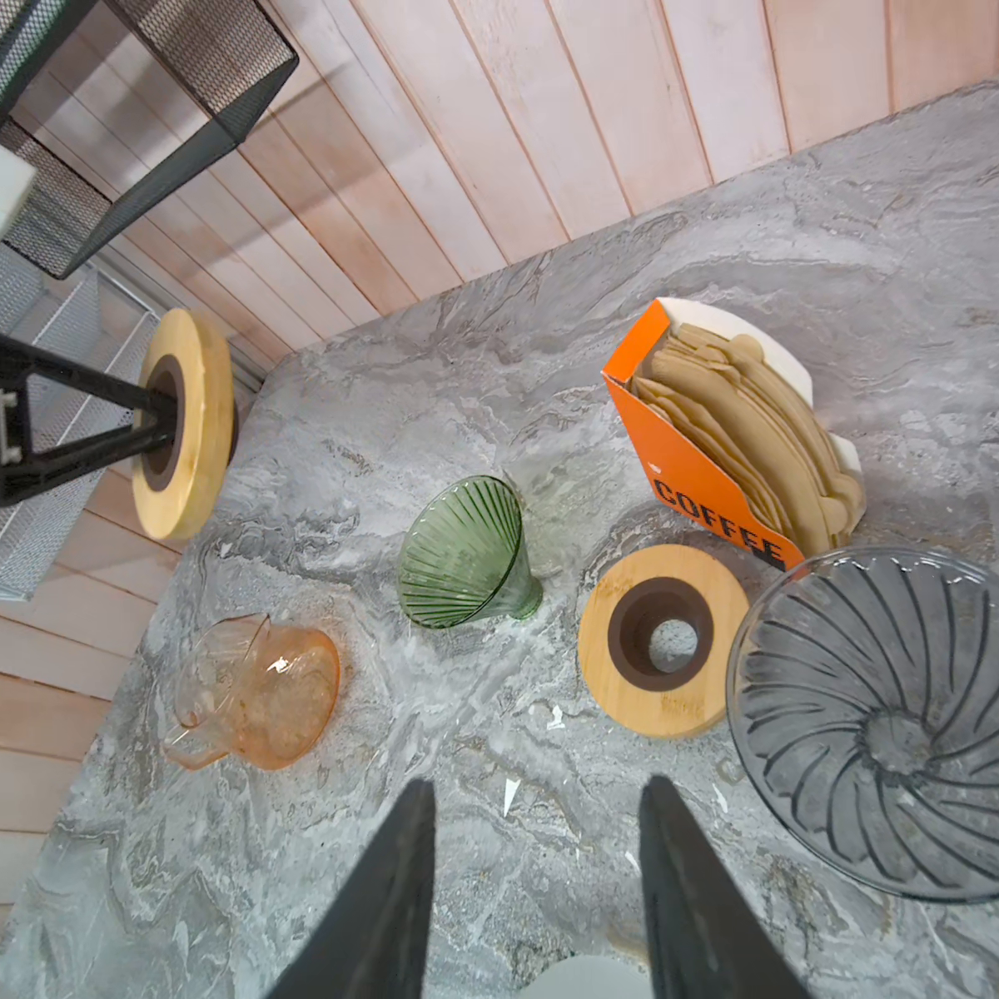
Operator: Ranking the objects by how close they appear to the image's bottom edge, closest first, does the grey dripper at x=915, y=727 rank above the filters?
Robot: yes
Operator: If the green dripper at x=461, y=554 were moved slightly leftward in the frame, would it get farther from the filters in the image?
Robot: yes
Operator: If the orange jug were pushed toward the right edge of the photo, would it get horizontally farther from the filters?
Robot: no
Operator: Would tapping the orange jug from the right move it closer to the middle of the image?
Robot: no
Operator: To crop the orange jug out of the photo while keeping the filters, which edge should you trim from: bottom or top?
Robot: bottom
